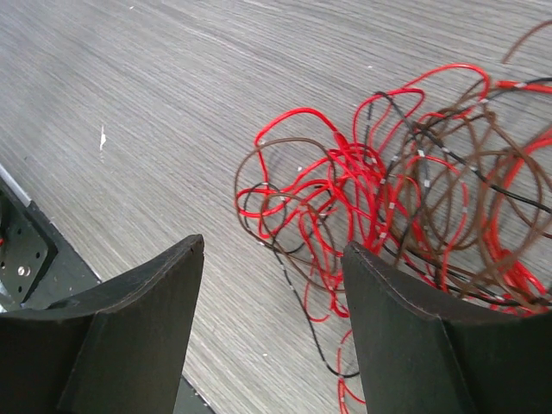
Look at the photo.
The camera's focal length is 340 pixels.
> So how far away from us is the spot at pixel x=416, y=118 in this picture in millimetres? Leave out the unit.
197
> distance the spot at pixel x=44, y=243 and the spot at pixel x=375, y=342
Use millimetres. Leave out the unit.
328
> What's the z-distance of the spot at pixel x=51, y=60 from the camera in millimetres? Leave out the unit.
355
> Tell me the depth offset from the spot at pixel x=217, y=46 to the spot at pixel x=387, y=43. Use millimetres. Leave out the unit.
-55
